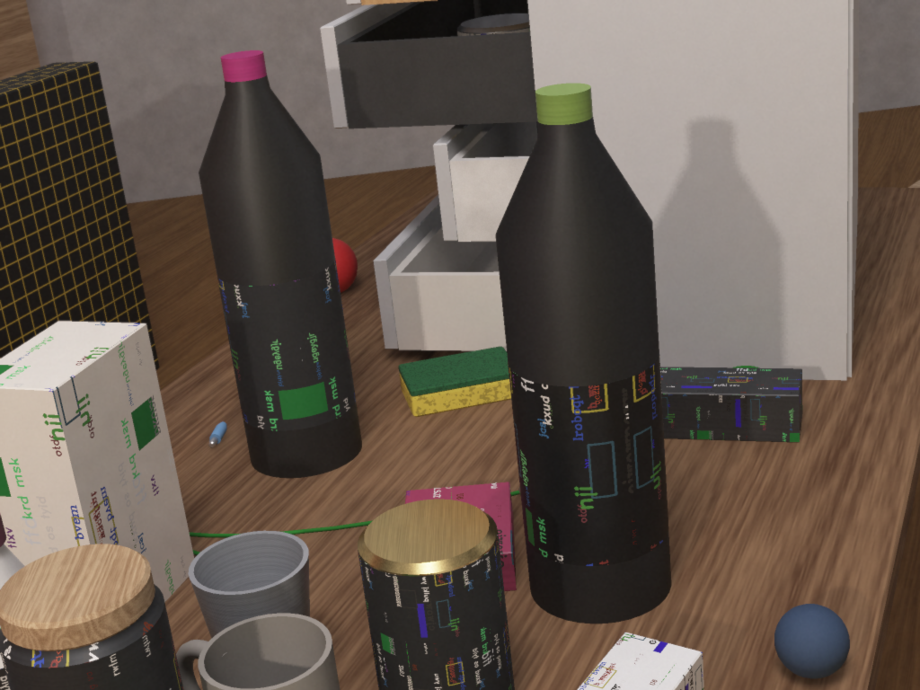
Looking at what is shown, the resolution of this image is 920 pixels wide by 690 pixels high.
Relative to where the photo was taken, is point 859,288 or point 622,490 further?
point 859,288

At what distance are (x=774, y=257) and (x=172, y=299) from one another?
2.589 metres

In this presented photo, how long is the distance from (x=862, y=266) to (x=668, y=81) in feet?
1.285

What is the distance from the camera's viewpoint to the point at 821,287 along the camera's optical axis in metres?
1.061

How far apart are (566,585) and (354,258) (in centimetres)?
65.2

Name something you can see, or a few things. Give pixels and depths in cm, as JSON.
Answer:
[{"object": "ball", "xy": [811, 641], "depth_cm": 71.9}]

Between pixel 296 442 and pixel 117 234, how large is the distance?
6.436ft

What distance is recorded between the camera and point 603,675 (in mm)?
693

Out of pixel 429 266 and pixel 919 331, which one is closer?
pixel 919 331

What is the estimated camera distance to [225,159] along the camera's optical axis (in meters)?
0.945

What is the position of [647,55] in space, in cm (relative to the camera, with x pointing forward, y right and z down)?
(102.8, 14.2, -21.9)

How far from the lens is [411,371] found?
1.131 metres

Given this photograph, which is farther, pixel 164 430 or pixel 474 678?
pixel 164 430

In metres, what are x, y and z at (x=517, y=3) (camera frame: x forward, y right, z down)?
(1.452, 0.062, -0.365)

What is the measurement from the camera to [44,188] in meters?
2.642

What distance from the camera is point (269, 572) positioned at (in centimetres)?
79.4

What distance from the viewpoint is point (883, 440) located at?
98.5cm

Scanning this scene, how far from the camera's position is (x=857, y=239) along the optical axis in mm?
1395
